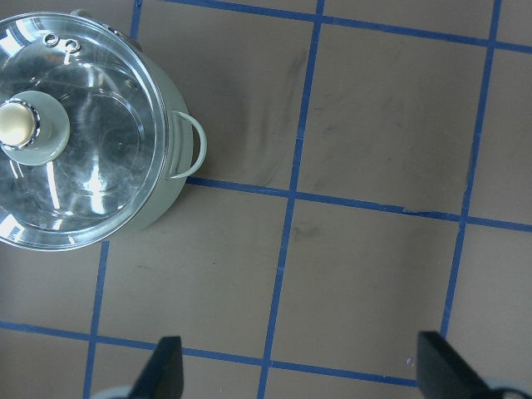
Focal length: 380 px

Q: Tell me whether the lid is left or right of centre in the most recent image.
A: left
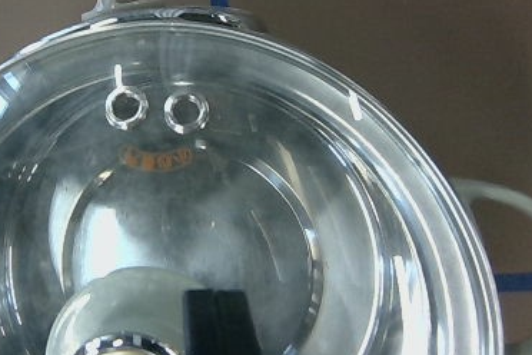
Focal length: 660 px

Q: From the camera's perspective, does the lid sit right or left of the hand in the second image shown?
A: left
